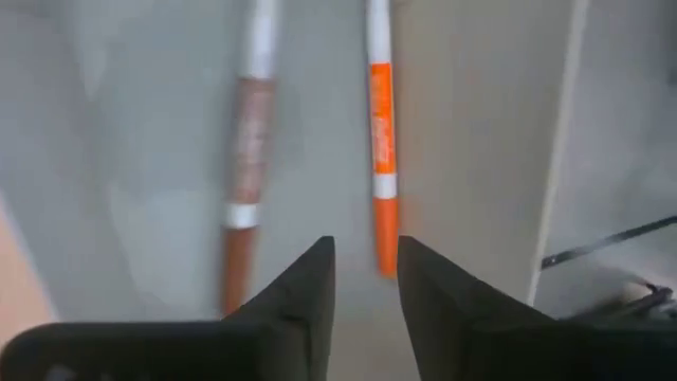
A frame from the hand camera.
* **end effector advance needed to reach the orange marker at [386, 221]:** 59 mm
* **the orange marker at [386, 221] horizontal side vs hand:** right
